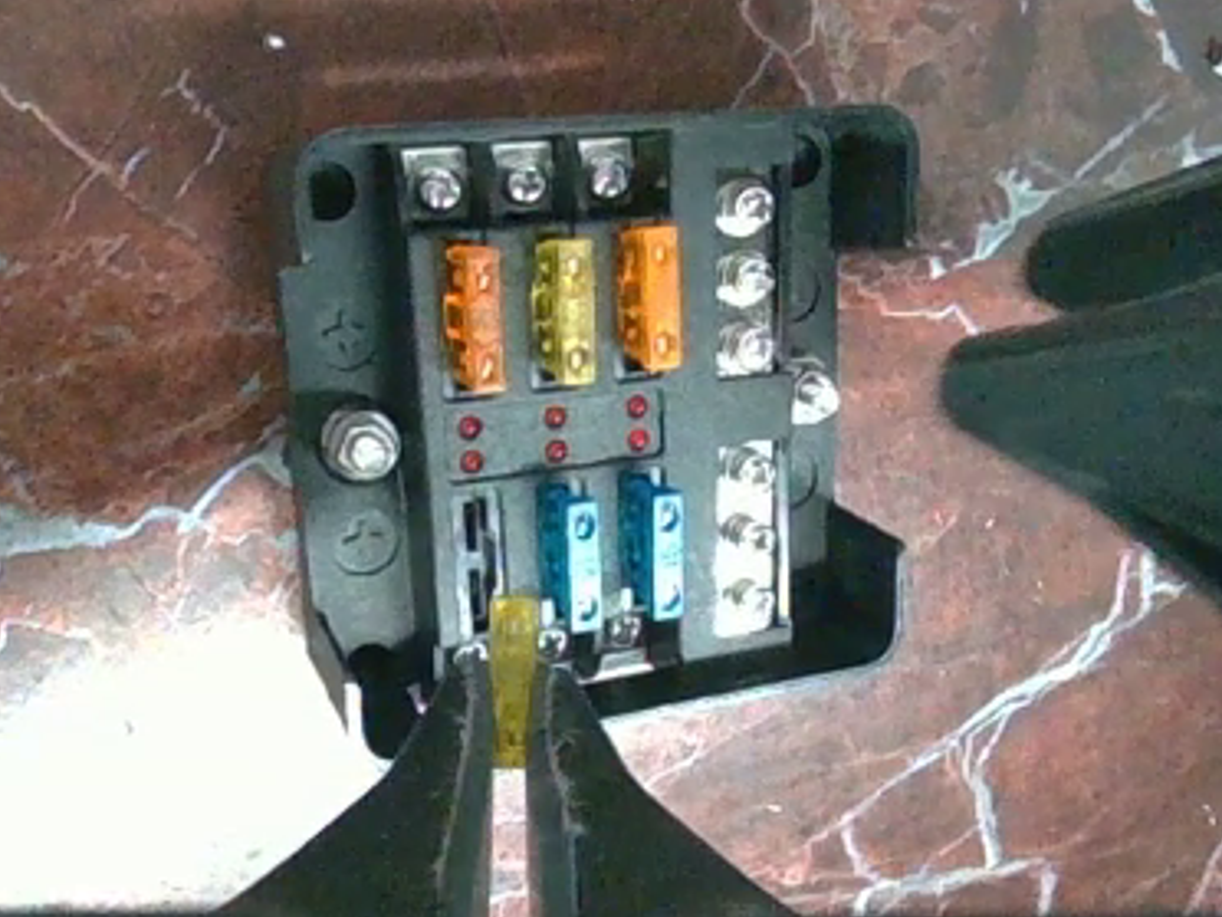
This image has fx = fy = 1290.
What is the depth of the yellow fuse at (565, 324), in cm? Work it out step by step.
Real size: about 1.9 cm
Edges: (565, 238), (565, 382)
Size in the image = 382 - 238 = 144 px
Depth = focal length * real size / size in the image = 1290 * 1.9 / 144 = 17.0 cm
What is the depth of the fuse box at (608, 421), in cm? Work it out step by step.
Real size: about 8.4 cm
Edges: (595, 120), (622, 711)
Size in the image = sqrt((622 - 595)^2 + (711 - 120)^2) = 592 px
Depth = focal length * real size / size in the image = 1290 * 8.4 / 592 = 18.3 cm
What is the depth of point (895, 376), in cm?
22.5
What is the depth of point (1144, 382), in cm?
16.0
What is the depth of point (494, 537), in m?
0.181
